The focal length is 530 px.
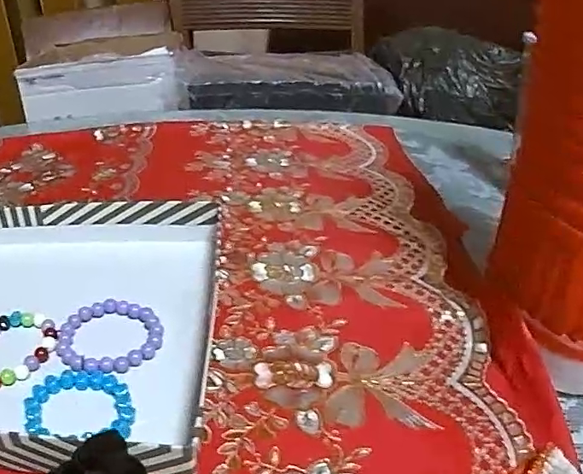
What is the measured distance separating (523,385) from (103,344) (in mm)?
270

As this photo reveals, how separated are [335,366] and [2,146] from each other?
0.546m

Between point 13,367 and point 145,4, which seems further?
point 145,4

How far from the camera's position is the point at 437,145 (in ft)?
2.201

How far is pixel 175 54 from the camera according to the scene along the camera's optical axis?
755mm

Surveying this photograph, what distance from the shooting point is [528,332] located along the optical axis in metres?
0.312

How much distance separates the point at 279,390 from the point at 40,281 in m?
0.201

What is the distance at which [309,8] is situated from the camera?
1.006 meters

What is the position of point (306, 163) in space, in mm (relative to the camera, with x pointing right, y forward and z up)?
(19, 568, 79)

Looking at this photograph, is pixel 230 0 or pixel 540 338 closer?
pixel 540 338

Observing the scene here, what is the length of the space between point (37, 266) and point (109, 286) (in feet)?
0.235

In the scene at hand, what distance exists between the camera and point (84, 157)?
0.577 meters

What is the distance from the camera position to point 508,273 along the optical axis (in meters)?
0.335

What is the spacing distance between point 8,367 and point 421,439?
25.2cm

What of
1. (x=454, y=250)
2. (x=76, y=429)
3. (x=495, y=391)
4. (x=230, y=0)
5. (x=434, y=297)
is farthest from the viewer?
(x=230, y=0)

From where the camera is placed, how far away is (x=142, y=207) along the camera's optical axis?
1.298 feet

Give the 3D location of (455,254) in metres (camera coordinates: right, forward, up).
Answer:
(0.136, 0.418, -0.008)

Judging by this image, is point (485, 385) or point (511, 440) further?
point (485, 385)

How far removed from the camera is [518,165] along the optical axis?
0.329 meters

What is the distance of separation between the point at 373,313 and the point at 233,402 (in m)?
0.125

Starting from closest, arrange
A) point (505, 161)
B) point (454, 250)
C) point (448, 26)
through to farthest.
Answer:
point (454, 250), point (505, 161), point (448, 26)

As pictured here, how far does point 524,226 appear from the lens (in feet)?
1.043

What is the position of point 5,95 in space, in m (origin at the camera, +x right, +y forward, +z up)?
(-0.662, 1.121, 0.382)
